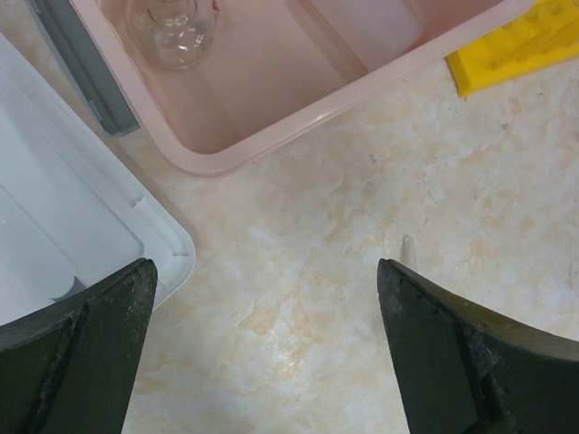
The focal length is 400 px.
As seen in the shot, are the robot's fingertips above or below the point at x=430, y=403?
above
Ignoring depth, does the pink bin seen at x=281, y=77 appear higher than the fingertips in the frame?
yes
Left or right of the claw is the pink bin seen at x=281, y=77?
right
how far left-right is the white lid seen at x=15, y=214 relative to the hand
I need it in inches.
8.5 inches to the left
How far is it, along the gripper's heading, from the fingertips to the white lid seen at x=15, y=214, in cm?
13.9 centimeters
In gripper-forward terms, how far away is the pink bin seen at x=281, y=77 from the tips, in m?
0.269 meters
